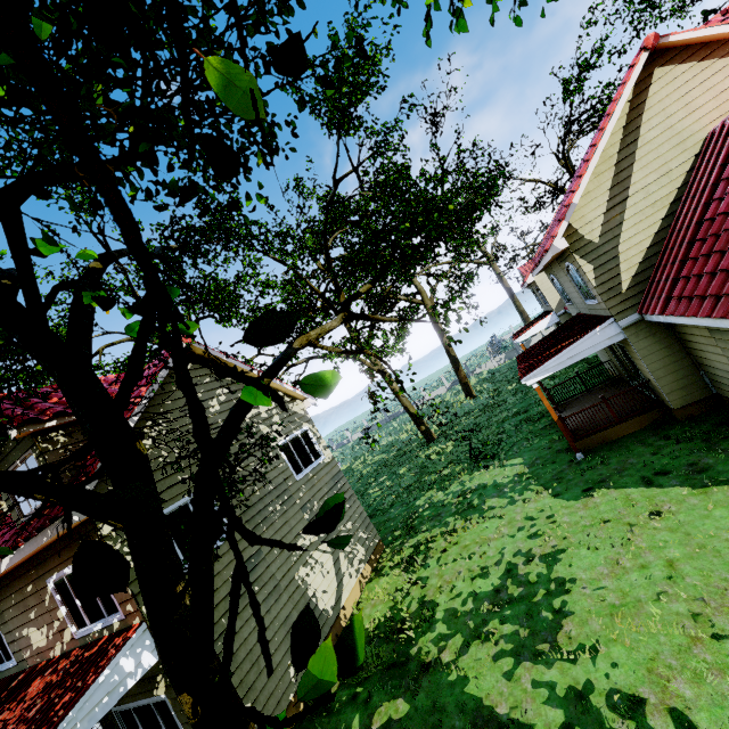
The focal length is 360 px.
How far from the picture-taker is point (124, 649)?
636 cm

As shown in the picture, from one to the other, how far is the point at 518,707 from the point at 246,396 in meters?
7.48

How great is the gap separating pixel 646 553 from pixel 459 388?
3575 cm

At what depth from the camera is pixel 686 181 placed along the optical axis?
9.86m

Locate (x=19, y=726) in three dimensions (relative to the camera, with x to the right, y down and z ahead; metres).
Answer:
(-5.76, 6.05, 6.10)

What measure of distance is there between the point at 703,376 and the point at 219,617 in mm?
13969

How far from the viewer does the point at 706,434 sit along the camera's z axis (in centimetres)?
943

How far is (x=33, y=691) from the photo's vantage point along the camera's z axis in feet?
23.4

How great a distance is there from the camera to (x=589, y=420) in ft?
39.7

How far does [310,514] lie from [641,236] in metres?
12.9

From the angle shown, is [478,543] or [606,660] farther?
[478,543]

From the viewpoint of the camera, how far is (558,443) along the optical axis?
1391 cm

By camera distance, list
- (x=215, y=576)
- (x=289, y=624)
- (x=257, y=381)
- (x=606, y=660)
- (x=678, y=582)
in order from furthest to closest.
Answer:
1. (x=289, y=624)
2. (x=215, y=576)
3. (x=678, y=582)
4. (x=606, y=660)
5. (x=257, y=381)

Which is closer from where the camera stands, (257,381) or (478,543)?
(257,381)

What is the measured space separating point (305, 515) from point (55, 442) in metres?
6.77

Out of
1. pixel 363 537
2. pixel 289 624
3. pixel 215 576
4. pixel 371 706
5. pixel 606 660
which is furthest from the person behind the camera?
pixel 363 537

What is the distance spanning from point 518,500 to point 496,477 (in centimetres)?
258

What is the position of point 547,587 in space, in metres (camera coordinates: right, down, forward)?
(3.84, 4.68, 7.65)

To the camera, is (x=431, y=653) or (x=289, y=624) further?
(x=289, y=624)

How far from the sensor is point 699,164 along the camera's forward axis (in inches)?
373

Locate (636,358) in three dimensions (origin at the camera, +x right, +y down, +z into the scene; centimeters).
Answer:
(841, -19, 1128)

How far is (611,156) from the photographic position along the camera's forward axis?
1038cm

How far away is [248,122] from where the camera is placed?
4609mm
